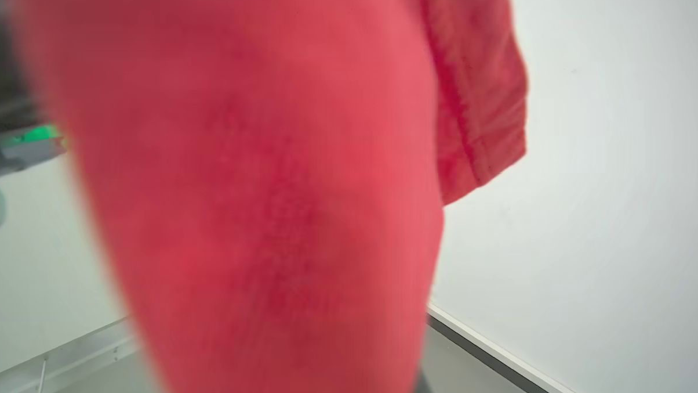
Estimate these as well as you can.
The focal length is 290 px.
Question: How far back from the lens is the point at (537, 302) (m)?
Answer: 0.522 m

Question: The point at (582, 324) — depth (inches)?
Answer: 18.4 in

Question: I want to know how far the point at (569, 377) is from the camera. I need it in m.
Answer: 0.490 m

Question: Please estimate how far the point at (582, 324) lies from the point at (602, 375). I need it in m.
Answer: 0.091 m

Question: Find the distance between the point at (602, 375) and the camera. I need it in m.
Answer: 0.446 m

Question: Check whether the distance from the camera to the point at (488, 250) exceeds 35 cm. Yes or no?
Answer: yes

